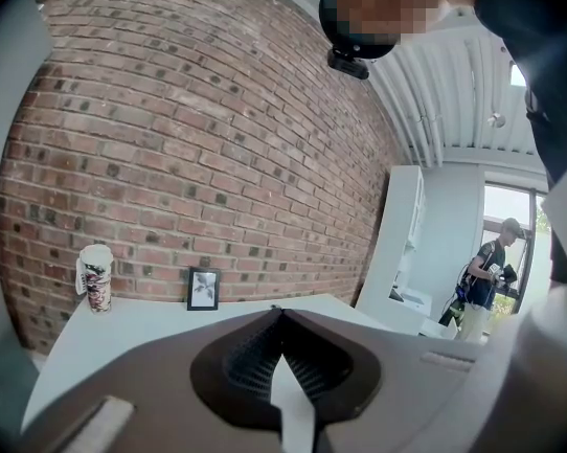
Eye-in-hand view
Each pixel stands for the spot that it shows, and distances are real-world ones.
Can you measure pixel (x=184, y=122) to pixel (x=265, y=322)? No need to be exact. Write numbers in words.
Answer:
fifty-eight centimetres
In this picture, how far from the camera is pixel (x=316, y=282)? No need to be exact. Write numbers in words.
Answer:
ninety-two centimetres
Tell me the distance from the viewpoint to pixel (x=404, y=266). No need to be exact. Write numbers in words.
Answer:
one hundred forty-eight centimetres
